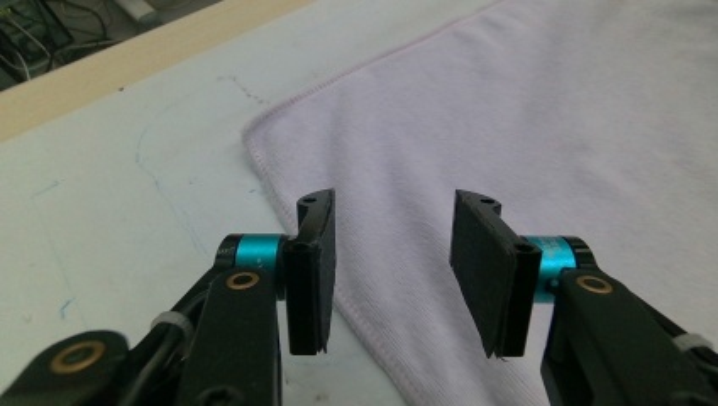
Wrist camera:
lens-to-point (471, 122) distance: 20.7 cm
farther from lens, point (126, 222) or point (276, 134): Point (276, 134)
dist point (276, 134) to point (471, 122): 10.9 cm
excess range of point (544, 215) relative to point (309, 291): 10.2 cm
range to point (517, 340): 7.7 cm
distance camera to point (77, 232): 17.4 cm
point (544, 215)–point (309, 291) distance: 14.3 cm
